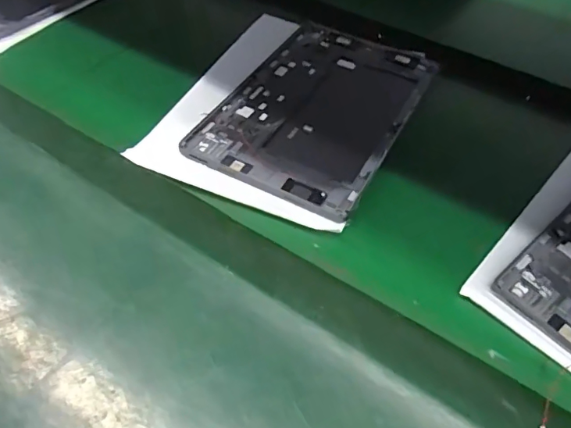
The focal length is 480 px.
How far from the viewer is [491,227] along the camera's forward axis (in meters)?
0.382

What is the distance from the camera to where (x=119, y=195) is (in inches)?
15.25

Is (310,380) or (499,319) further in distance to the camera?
(499,319)

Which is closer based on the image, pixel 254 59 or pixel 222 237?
pixel 222 237

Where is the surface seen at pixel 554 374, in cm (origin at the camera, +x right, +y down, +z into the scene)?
(16.9, 10.1, 29.9)

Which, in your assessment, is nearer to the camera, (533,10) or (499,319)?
(499,319)

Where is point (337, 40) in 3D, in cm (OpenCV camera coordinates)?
(6.0, -20.2, 55.2)

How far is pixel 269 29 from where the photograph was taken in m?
0.563

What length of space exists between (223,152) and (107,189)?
106 mm

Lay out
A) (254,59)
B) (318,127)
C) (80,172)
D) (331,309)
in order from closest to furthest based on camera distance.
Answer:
(331,309)
(80,172)
(318,127)
(254,59)

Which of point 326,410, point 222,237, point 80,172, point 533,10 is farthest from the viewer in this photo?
point 533,10

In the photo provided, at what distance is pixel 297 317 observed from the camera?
32.3cm

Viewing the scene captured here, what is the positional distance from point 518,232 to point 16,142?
441mm

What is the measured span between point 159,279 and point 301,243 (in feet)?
0.354

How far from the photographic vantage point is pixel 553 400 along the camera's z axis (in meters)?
0.290

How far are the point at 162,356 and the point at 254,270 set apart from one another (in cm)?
8.5

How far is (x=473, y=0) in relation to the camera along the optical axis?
74.0cm

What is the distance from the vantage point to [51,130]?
1.445ft

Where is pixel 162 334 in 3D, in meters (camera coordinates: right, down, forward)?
(-0.081, 0.080, 0.314)

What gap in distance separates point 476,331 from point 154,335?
0.218 meters

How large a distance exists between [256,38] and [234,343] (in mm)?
371

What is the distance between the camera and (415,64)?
52.9 centimetres

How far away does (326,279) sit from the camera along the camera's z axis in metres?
0.345
